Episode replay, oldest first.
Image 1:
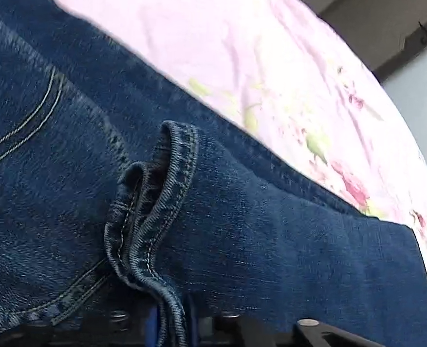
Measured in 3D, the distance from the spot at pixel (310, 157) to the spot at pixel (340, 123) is 19.1 centimeters.
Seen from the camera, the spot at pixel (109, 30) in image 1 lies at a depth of 26.0 centimeters.
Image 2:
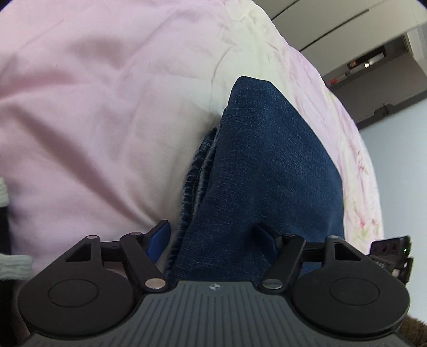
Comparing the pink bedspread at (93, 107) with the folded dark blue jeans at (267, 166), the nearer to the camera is the pink bedspread.
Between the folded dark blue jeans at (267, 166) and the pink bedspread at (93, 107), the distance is 12.6 centimeters.
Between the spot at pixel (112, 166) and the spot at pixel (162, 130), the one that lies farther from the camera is the spot at pixel (162, 130).
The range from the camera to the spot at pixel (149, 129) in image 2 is 13.6 centimeters.
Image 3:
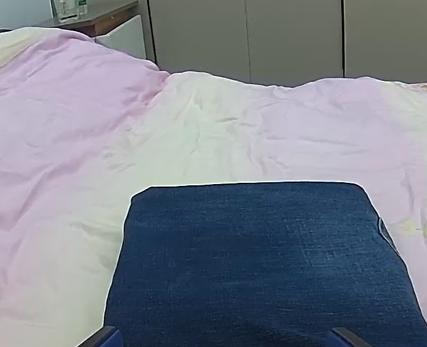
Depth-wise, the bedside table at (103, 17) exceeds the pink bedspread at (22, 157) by 89.5 centimeters.
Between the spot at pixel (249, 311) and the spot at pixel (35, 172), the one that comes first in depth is the spot at pixel (249, 311).
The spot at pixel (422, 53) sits 193.5 centimeters from the camera.
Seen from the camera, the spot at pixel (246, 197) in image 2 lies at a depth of 12.4 centimeters.
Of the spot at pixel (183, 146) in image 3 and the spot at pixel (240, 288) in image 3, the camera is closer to the spot at pixel (240, 288) in image 3.
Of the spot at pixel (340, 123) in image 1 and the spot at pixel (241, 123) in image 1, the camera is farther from the spot at pixel (340, 123) in image 1.
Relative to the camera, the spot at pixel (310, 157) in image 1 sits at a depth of 38.0 centimeters.
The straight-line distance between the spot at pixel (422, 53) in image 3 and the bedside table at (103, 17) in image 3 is 139.2 centimeters.
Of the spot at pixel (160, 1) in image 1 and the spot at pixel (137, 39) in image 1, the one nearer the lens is the spot at pixel (137, 39) in image 1.
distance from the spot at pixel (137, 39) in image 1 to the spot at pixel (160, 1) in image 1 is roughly 9.1 centimeters
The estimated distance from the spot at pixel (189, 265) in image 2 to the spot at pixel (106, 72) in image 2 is 13.9 centimeters.
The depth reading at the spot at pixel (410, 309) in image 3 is 34.7 centimeters.
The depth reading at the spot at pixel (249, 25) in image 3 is 199.3 centimeters.
